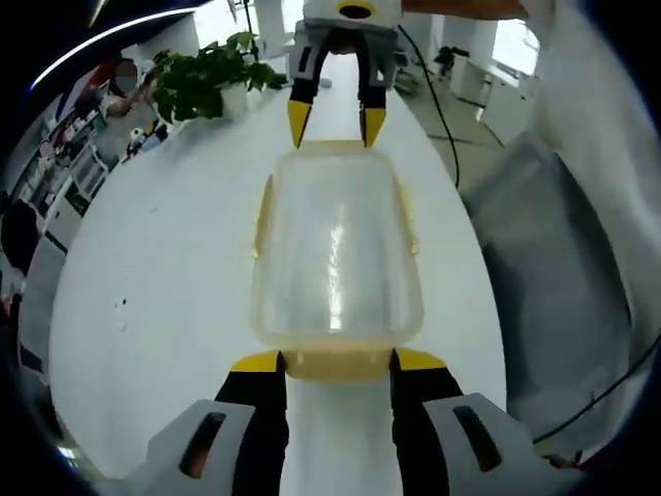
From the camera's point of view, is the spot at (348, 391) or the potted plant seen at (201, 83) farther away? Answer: potted plant seen at (201, 83)
